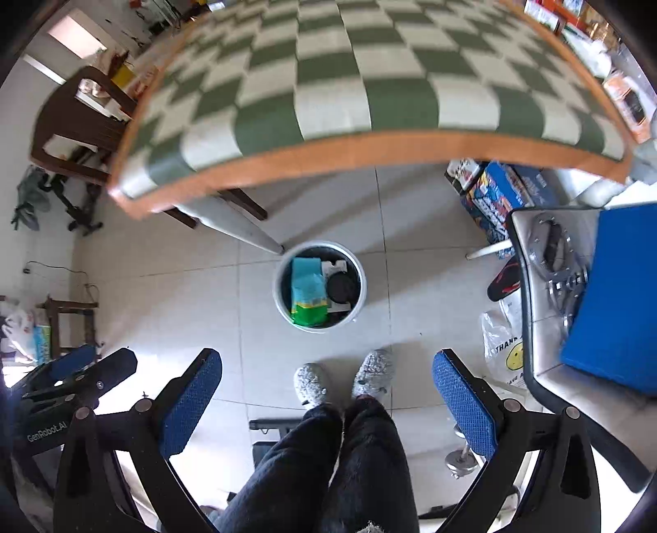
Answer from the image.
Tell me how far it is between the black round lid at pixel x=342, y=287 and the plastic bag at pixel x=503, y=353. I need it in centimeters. 61.3 centimeters.
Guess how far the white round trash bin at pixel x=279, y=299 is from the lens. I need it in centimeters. 68.5 centimeters.
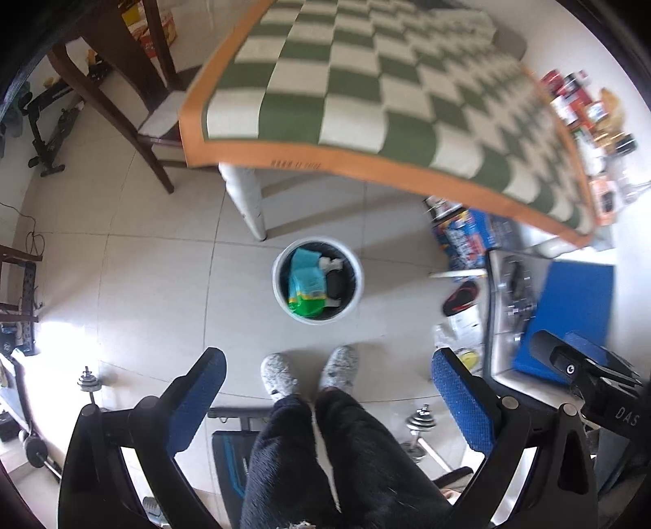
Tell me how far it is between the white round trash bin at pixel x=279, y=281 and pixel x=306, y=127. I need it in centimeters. 47.8 centimeters.
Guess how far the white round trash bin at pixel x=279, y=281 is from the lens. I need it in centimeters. 67.4 centimeters.
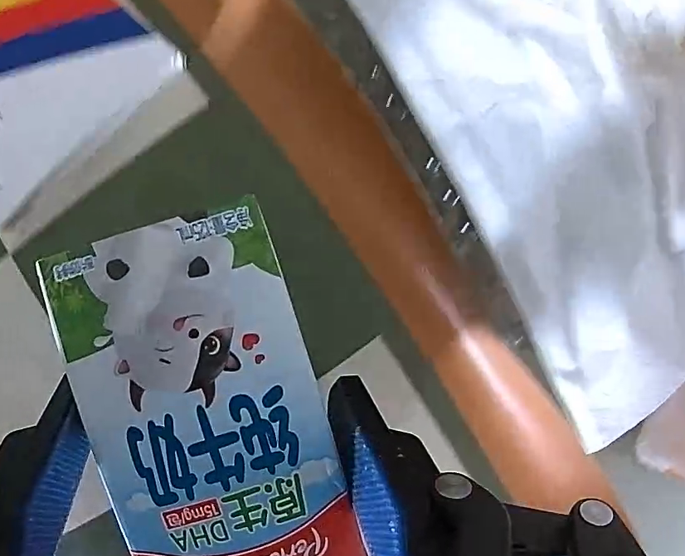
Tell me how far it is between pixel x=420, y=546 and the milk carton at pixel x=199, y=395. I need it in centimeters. 5.4 centimeters.
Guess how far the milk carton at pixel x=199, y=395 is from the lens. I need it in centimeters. 10.0 centimeters.
